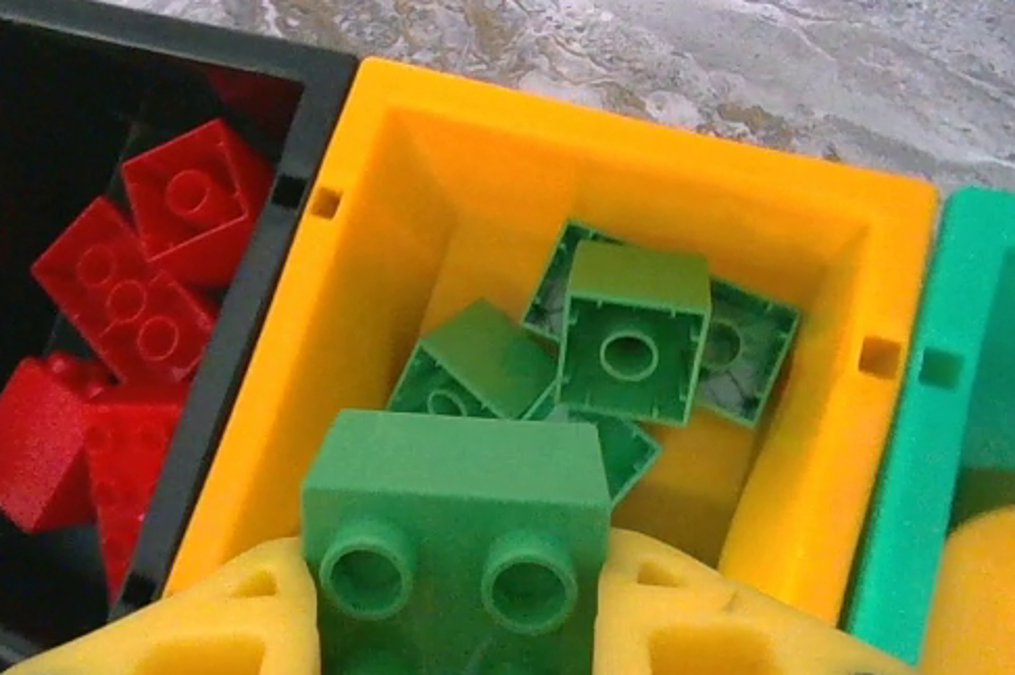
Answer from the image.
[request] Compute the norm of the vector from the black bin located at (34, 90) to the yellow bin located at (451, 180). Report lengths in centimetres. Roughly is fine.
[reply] 13 centimeters
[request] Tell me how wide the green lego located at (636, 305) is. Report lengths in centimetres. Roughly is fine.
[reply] 3 centimeters
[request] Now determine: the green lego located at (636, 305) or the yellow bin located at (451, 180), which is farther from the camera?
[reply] The yellow bin
